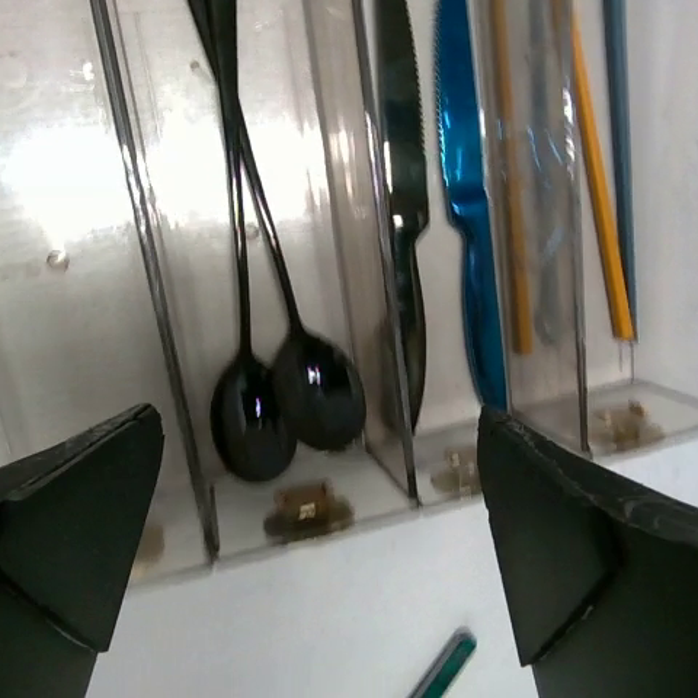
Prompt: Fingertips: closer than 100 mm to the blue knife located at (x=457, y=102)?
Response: no

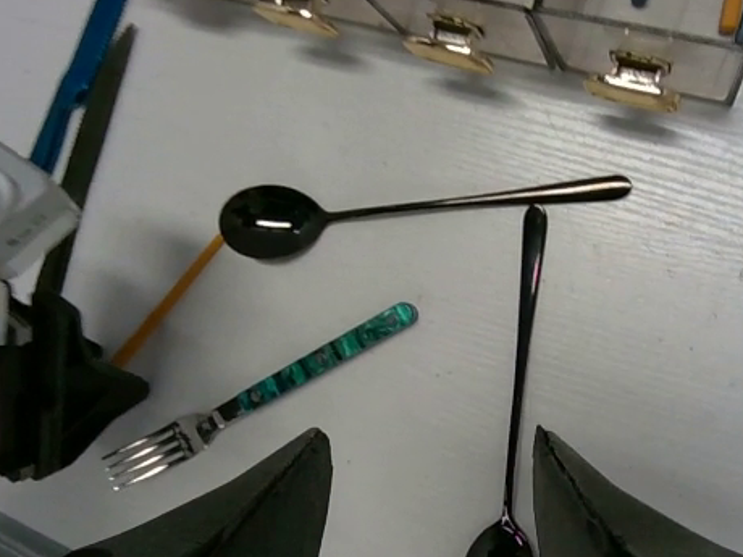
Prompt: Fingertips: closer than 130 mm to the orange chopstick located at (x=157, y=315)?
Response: no

